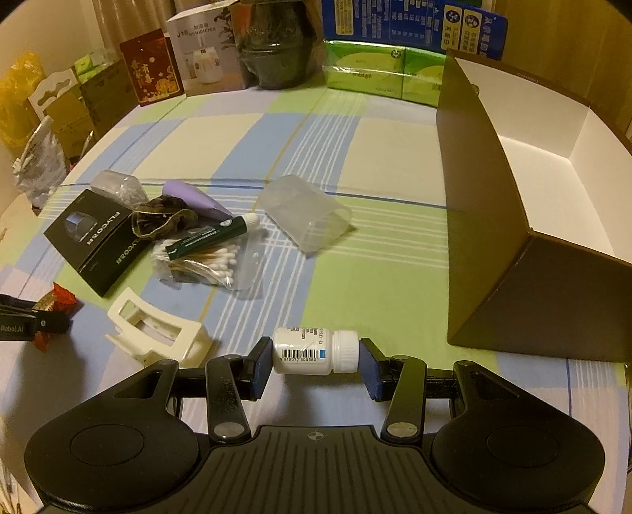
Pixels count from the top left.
Distance (point (514,316), point (283,201)) (millimetres): 203
Distance (point (325,48), point (173,264)) (millimetres): 419
Distance (point (296,77), point (90,225)) (millimetres): 418
point (325,48) or point (514,316) in front: point (514,316)
excess range of point (296,77) relative to point (273,305) (millimetres): 223
estimated depth of point (283,201) (millimetres): 255
point (90,225) z distance from camera (millimetres): 228
point (173,264) z distance from camera (millimetres): 223
